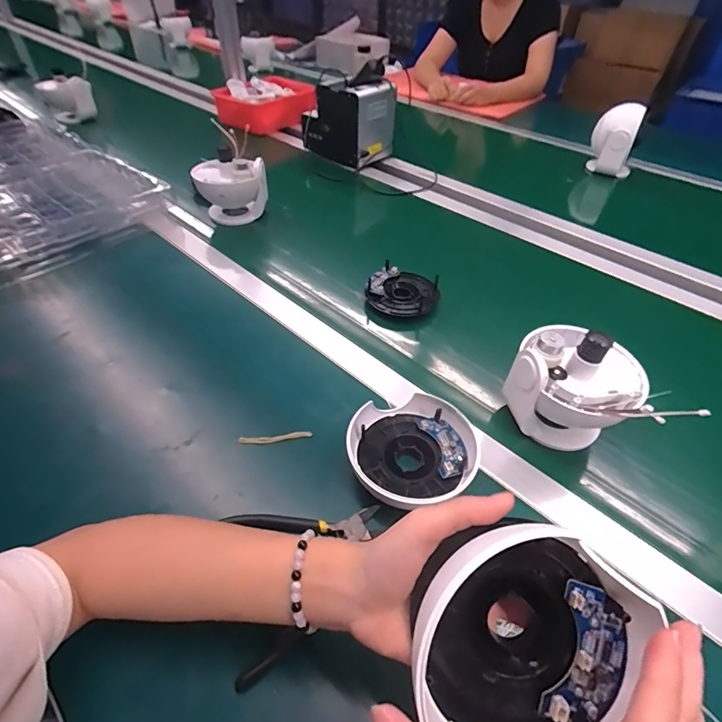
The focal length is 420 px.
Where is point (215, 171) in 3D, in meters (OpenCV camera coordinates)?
(-0.253, -0.328, 0.732)

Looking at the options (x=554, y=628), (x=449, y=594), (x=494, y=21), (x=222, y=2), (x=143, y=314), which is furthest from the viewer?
(x=494, y=21)

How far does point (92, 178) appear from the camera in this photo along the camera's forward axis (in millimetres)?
805

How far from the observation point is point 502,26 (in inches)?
60.36

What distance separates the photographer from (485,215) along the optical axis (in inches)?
36.35

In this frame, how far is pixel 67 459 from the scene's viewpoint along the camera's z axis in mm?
408

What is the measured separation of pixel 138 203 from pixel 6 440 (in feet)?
1.374

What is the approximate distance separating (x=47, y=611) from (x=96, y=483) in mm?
165

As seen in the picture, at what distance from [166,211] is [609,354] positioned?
695 millimetres

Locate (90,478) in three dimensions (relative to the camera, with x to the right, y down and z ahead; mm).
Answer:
(-252, 109, 394)

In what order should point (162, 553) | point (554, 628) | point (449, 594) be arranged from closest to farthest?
point (449, 594) < point (554, 628) < point (162, 553)

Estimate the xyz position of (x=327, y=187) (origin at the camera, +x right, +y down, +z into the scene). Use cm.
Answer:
(-7.5, -39.0, 95.1)

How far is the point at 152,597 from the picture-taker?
0.882 ft

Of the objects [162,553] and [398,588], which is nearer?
[398,588]

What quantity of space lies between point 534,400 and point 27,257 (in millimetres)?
692

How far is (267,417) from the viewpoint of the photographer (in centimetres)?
43.9

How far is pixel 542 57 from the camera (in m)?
1.503

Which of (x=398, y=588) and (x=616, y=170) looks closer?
(x=398, y=588)

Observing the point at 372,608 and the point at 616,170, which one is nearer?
the point at 372,608

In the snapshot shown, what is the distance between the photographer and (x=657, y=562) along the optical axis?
0.402 metres

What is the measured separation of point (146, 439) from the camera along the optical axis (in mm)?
420

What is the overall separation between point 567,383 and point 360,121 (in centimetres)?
74.8

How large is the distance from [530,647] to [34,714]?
28.9cm
